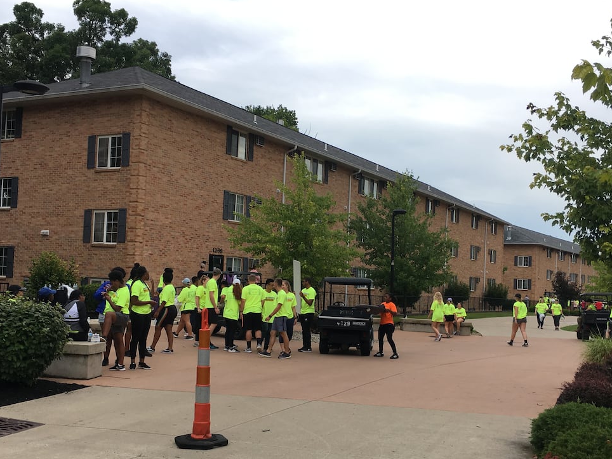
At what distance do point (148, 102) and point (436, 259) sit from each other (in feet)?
58.8

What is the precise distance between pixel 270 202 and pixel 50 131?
32.4 ft

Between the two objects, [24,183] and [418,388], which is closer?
[418,388]

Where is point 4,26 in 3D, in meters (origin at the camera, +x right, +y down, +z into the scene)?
(-21.74, -14.62, 51.48)

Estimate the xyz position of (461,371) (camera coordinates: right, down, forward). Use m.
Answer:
(3.15, 2.87, 14.22)

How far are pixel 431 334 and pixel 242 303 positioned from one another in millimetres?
11314

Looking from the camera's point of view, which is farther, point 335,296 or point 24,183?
point 335,296

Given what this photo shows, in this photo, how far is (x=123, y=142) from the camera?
88.1 ft

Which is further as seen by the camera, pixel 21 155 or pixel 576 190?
pixel 21 155

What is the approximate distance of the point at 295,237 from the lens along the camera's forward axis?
25.2 meters

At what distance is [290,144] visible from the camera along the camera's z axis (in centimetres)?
3360

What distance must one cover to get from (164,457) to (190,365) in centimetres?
687

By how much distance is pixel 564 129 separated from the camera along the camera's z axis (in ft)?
47.6

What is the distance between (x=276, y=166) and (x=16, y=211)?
11.6 m

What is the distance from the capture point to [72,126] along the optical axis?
93.3ft

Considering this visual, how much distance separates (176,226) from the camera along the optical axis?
1098 inches

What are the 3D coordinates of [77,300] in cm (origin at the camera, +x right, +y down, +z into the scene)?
(-385, 120, 1187)

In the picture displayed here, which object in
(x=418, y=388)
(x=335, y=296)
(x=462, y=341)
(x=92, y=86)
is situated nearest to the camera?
(x=418, y=388)

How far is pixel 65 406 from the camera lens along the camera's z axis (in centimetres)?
911

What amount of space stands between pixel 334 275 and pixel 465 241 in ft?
111

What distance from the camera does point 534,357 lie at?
18.2 meters

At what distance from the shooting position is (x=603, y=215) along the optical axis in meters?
13.0

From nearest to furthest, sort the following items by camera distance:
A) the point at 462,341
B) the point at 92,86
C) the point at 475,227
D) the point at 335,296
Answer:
the point at 462,341 < the point at 92,86 < the point at 335,296 < the point at 475,227
